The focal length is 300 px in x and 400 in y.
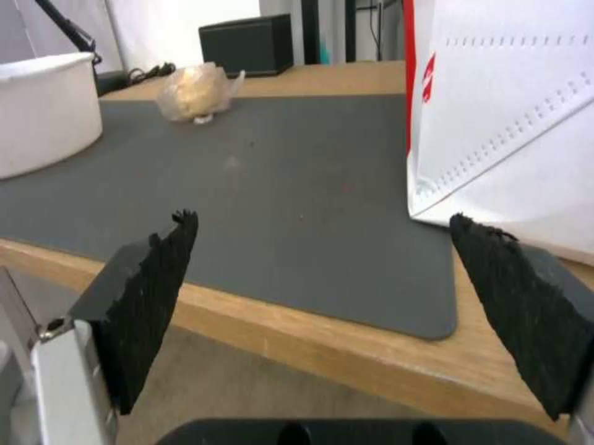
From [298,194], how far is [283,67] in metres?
0.532

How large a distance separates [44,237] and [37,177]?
0.568 feet

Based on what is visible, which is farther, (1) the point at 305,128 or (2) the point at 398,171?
(1) the point at 305,128

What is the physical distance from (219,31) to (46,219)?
1.762ft

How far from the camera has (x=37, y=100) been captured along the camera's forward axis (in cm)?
37.8

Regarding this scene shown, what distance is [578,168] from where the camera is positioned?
16.6 cm

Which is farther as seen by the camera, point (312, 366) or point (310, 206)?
point (310, 206)

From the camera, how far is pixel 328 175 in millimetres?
329

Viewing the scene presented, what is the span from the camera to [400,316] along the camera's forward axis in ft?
0.594

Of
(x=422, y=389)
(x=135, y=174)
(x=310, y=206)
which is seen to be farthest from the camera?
(x=135, y=174)

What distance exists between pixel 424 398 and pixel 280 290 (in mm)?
101

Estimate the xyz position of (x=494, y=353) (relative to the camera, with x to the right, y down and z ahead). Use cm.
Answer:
(10.5, 5.1, 15.8)

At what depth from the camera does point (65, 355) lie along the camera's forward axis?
6.5cm

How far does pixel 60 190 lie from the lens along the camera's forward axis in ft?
1.223

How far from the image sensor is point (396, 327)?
0.175 meters

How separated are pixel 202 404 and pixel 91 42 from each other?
931 mm

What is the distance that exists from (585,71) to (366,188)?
17.1 centimetres

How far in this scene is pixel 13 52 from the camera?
1019 mm

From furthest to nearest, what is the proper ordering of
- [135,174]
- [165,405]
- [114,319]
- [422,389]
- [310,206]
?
[165,405] → [135,174] → [310,206] → [422,389] → [114,319]

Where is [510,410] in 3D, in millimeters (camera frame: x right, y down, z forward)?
(99, 65, 138)

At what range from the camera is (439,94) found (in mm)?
200

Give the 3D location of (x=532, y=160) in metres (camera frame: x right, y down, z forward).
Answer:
(0.141, -0.030, 0.177)

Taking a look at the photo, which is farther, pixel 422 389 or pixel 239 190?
pixel 239 190
